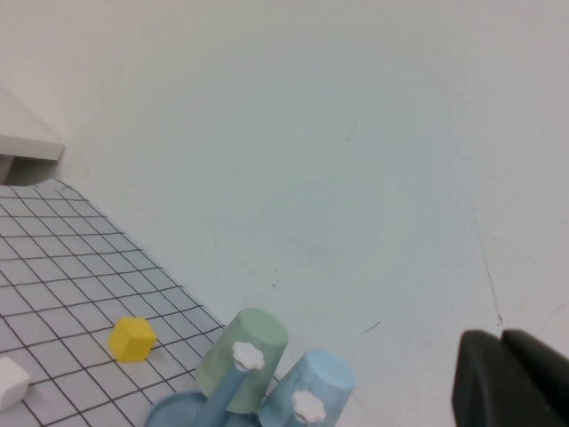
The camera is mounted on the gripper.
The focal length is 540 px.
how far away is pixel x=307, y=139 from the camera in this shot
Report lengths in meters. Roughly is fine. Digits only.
0.64
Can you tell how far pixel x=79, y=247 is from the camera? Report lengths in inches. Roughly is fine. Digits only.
27
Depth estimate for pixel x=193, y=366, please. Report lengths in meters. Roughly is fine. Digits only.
0.60
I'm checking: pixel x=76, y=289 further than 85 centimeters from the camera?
no
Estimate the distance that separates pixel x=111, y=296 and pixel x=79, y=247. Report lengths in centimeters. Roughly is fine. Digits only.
10
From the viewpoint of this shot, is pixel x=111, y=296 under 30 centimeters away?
no
